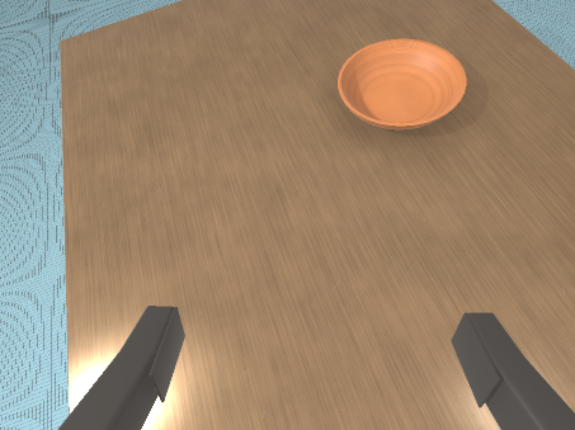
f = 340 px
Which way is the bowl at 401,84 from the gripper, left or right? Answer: Right.
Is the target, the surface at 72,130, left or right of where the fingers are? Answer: Left.
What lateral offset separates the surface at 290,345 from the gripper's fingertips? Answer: 1.4 centimeters to the left.
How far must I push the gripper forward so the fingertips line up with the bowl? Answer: ~28.6 centimeters.
